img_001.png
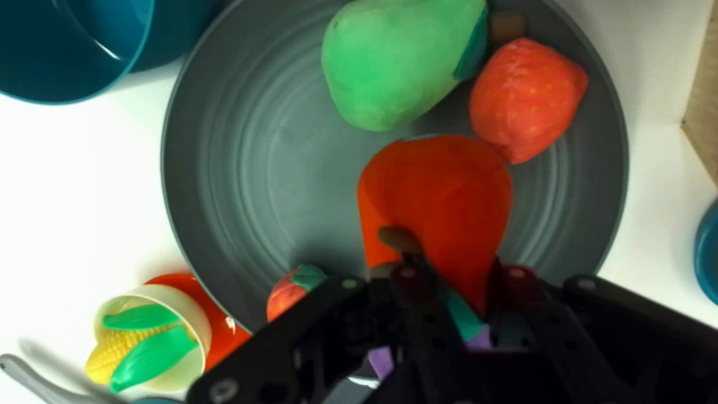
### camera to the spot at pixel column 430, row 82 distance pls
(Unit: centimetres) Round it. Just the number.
18

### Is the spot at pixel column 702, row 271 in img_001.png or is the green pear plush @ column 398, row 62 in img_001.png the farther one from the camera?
spot at pixel column 702, row 271 in img_001.png

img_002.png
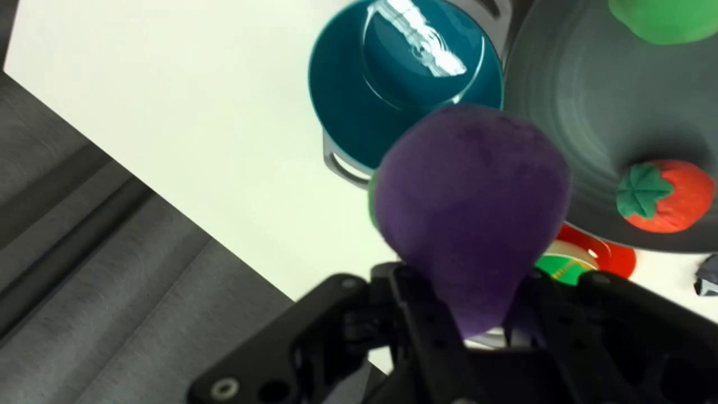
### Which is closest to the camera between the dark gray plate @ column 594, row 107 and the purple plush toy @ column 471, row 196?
purple plush toy

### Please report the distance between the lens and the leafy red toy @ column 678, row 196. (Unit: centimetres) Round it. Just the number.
27

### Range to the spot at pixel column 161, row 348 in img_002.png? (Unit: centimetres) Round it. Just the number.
89

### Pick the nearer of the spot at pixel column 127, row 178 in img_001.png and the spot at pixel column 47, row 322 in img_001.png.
spot at pixel column 127, row 178 in img_001.png

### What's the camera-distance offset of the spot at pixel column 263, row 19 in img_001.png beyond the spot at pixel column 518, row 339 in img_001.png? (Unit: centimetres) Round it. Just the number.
10

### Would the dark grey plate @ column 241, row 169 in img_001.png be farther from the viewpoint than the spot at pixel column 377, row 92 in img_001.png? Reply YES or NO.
YES

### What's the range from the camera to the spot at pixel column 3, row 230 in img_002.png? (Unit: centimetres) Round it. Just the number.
78

